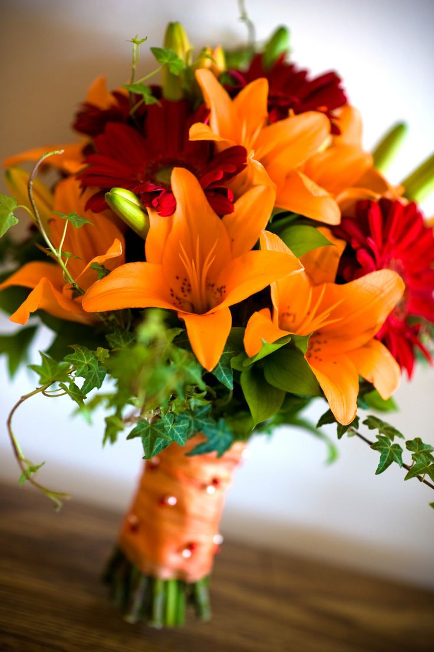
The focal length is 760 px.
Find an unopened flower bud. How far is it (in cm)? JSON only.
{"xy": [183, 53], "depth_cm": 58.1}
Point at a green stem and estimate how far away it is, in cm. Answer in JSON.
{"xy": [40, 222], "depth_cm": 49.0}
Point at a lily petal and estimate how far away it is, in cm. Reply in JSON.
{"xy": [129, 289], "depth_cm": 47.4}
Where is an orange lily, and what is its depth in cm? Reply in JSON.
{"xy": [199, 265], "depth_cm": 50.6}
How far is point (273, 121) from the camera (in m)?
0.545
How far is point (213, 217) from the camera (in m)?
0.504
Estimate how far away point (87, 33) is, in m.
0.690
